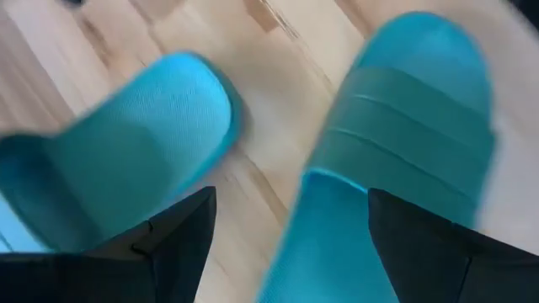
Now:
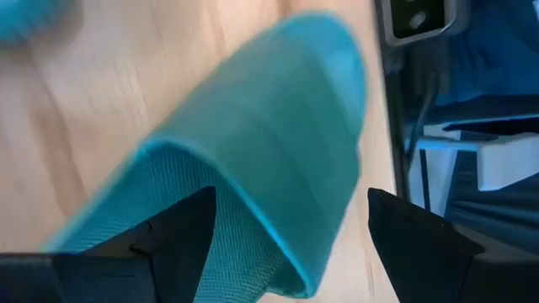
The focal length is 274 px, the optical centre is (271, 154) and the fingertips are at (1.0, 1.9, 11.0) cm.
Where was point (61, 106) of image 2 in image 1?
[260, 169]
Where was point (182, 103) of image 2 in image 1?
[316, 143]
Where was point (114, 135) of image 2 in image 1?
[290, 175]
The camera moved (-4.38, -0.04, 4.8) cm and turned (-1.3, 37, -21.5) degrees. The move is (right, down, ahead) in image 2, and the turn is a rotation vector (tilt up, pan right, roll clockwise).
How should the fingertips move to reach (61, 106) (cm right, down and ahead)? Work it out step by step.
Match in image 1: (260, 169)
Lens distortion: small, but the parallax is too slight for a reliable depth
Estimated depth ≈ 11.7 cm
Right of the camera = (x - centre x) × depth / focal length = (61 - 271) × 11.7 / 274 = -9.0 cm
Down from the camera = (y - centre y) × depth / focal length = (106 - 154) × 11.7 / 274 = -2.0 cm
From the fingertips = (right, down, depth) - fingertips = (-9.0, -2.0, 11.7) - (1.0, 1.9, 11.0) = (-10.0, -3.9, 0.7) cm
Between the fingers? no
